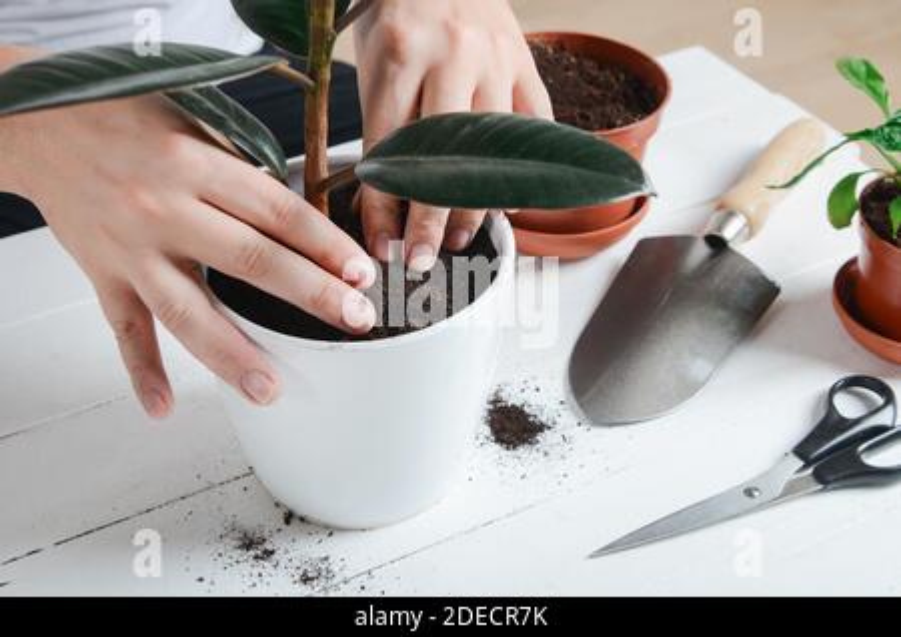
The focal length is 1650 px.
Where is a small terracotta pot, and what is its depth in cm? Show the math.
Position in the image: (615, 135)
Endpoints: (555, 255), (625, 45)
Size in pixels = √((625 - 555)² + (255 - 45)²) = 221 px
Real size ≈ 16.3 cm
Depth = focal length × real size / size in pixels = 1650 × 16.3 / 221 = 121.7 cm
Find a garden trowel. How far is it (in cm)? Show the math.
Position in the image: (685, 301)
Endpoints: (593, 421), (817, 125)
Size in pixels = √((817 - 593)² + (421 - 125)²) = 371 px
Real size ≈ 26.3 cm
Depth = focal length × real size / size in pixels = 1650 × 26.3 / 371 = 117.0 cm
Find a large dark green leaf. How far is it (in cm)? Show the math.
Position in the image: (501, 165)
Endpoints: (363, 159), (643, 173)
Size in pixels = √((643 - 363)² + (173 - 159)²) = 280 px
Real size ≈ 15.2 cm
Depth = focal length × real size / size in pixels = 1650 × 15.2 / 280 = 89.6 cm
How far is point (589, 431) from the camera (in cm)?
110.9
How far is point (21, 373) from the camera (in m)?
1.153
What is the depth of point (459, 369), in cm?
97.4
